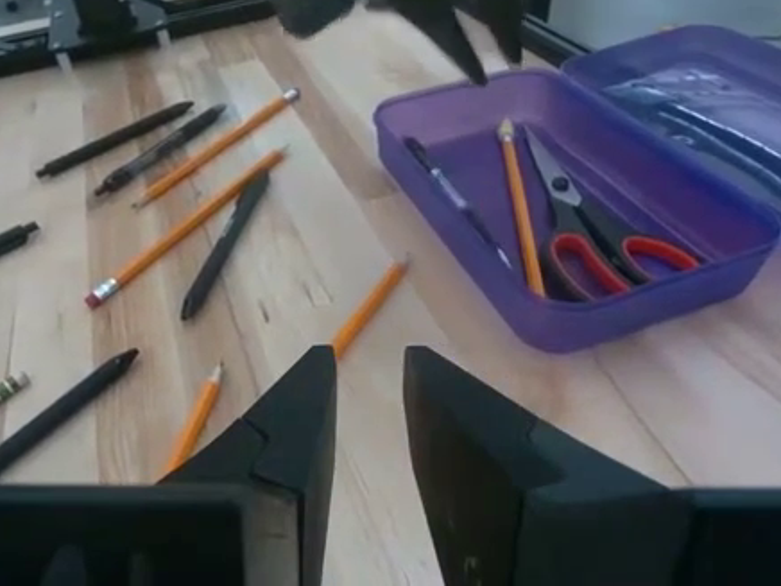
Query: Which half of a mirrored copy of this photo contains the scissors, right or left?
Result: Left.
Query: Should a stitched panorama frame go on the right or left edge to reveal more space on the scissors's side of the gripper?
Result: Right.
